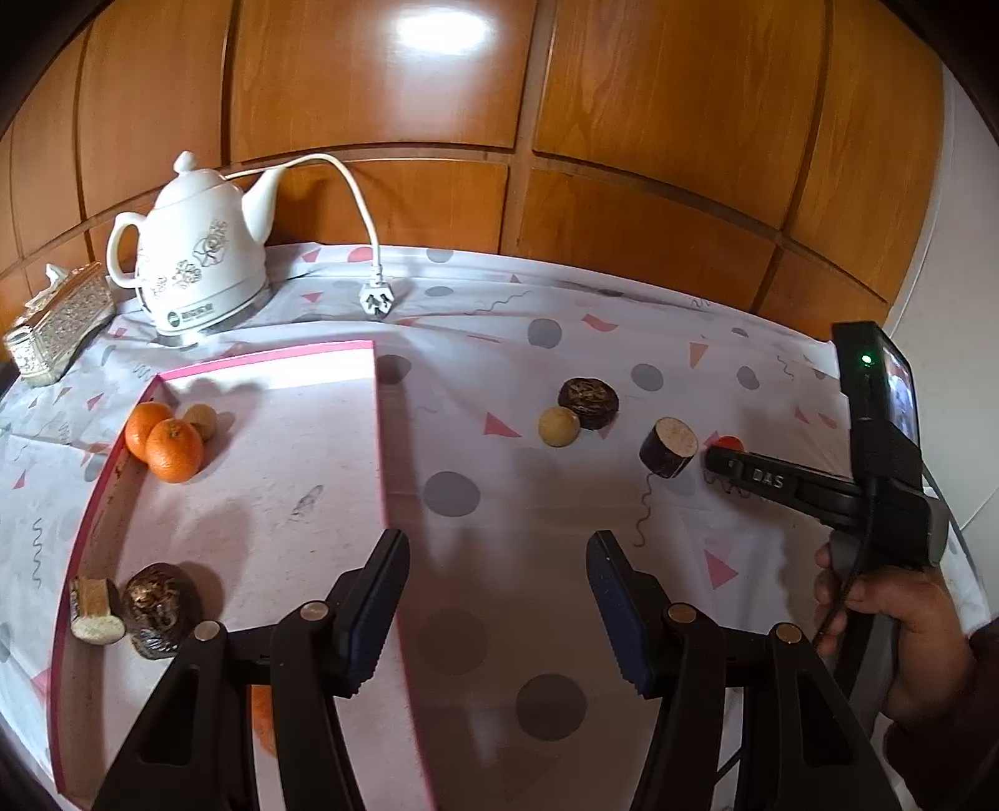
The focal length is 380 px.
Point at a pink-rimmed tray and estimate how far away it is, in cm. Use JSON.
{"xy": [282, 508], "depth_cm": 17.7}
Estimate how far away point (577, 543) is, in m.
0.193
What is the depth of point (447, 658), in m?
0.140
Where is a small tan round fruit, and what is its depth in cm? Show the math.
Pixel: (556, 423)
Endpoints: (538, 426), (580, 426)
Size in the image = 580 - 538 = 42 px
Actual size ~ 2.7 cm
Depth = focal length * actual size / size in the image = 380 * 2.7 / 42 = 24.4 cm
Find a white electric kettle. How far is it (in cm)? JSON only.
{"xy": [199, 277], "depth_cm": 25.4}
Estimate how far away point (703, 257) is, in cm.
41.7
